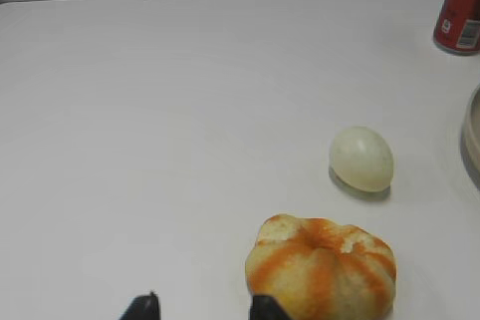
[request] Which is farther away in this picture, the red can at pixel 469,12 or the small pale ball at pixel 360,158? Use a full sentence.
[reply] In this photo, of the red can at pixel 469,12 and the small pale ball at pixel 360,158, the more distant one is the red can.
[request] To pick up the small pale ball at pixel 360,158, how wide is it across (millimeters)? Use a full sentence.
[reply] To fit around the small pale ball at pixel 360,158, the fingers should spread 47 millimeters.
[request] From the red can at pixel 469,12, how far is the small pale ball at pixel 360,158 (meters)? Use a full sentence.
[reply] The actual distance between the red can at pixel 469,12 and the small pale ball at pixel 360,158 is close to 0.221 meters.
